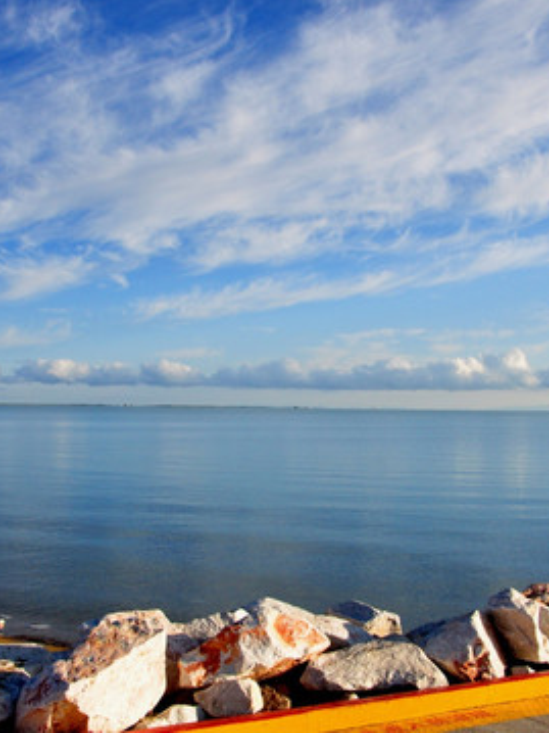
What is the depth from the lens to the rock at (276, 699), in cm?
605.5
